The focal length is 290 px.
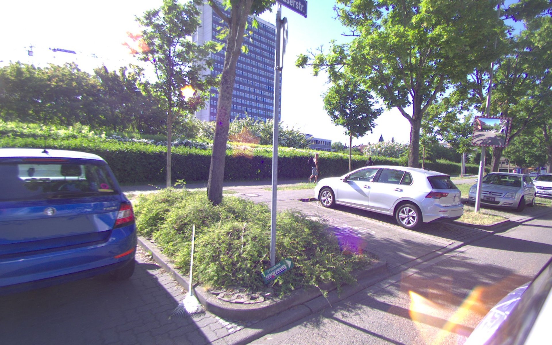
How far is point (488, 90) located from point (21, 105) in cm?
2798

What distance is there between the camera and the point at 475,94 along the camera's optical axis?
16.9 metres

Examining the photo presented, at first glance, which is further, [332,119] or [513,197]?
[332,119]

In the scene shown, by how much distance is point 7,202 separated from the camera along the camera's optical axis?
93.7 inches

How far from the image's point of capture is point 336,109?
15850 millimetres

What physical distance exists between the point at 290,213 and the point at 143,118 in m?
22.8

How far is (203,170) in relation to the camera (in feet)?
46.3

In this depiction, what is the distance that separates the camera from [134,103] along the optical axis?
25.3m

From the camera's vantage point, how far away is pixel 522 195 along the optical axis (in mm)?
11033

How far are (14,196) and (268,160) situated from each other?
47.4ft

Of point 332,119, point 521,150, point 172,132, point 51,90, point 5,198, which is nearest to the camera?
point 5,198

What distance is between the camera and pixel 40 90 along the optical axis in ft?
62.0

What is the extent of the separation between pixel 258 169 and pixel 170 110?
7856 mm

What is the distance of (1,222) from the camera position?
2.34 m

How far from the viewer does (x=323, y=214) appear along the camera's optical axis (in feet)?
25.3

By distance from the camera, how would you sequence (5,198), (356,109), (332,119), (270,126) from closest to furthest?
(5,198) → (356,109) → (332,119) → (270,126)

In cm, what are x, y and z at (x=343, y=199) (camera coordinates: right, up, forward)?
(215, -88, 854)

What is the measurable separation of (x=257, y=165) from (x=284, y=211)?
8658 mm

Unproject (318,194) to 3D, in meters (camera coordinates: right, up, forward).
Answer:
(1.51, -0.79, 9.39)

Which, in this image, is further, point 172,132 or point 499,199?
point 499,199

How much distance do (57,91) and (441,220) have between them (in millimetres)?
24240

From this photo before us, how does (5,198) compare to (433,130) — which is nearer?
(5,198)

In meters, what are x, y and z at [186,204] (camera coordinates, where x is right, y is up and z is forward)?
(-1.55, -0.62, 5.14)
